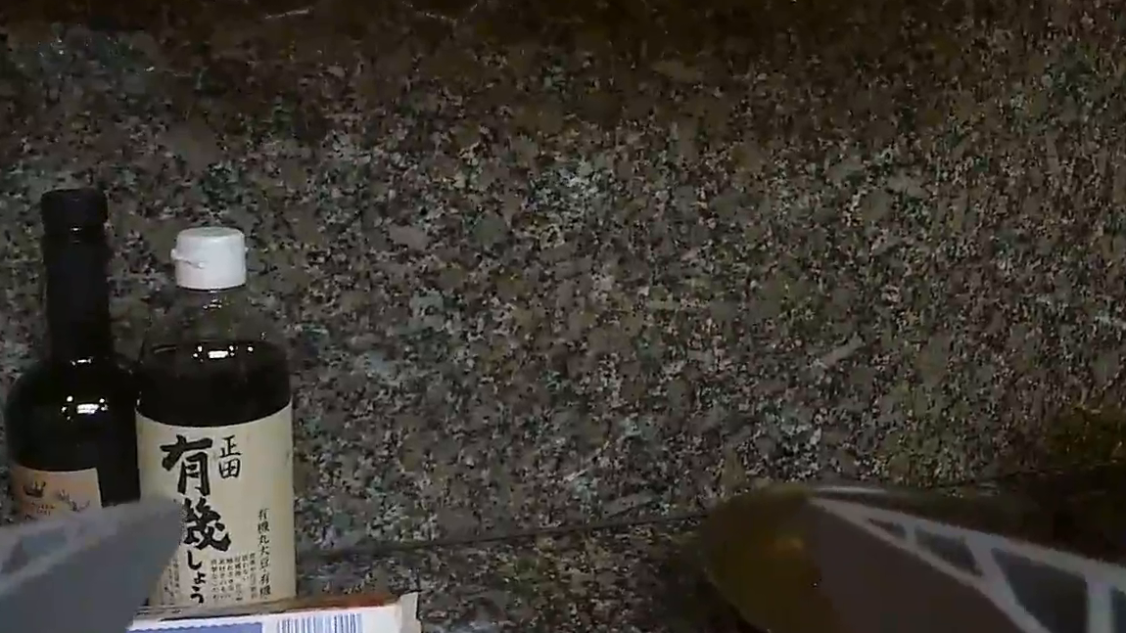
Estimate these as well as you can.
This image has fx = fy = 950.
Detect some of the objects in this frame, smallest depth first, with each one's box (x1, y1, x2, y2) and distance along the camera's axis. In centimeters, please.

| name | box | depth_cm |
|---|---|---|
| soy sauce bottle | [135, 227, 296, 609] | 39.0 |
| dark glass bottle | [6, 188, 139, 520] | 41.1 |

